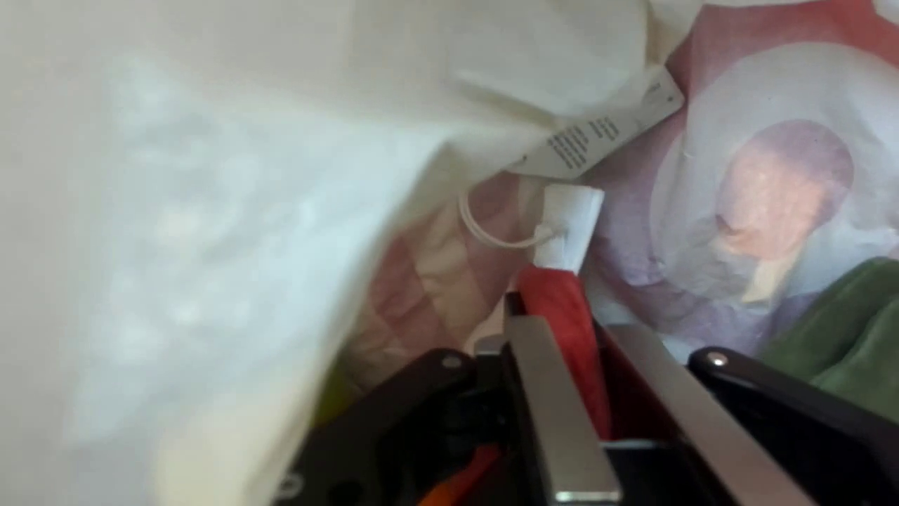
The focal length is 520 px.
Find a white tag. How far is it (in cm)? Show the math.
Pixel: (576, 217)
Edges: (542, 221), (592, 233)
Size in pixels = √((592 - 542)² + (233 - 221)²) = 51 px
True size ≈ 1.7 cm
Depth = focal length × true size / size in pixels = 520 × 1.7 / 51 = 17.3 cm
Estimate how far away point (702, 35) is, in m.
0.146
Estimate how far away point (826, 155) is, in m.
0.156
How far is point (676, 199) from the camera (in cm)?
16.7
